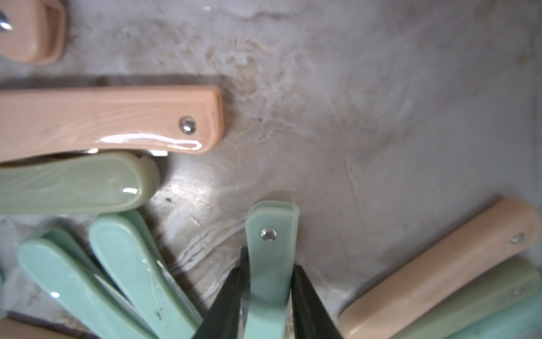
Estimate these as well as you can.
From the camera's viewpoint, the closer of the spot at pixel (358, 241) and the spot at pixel (41, 130) is the spot at pixel (41, 130).
From where the picture was taken, the spot at pixel (425, 158) is about 3.0 in away.
The depth of the spot at pixel (256, 174) is 3.1 in.
The photo places the spot at pixel (367, 164) at a depth of 3.0 in.
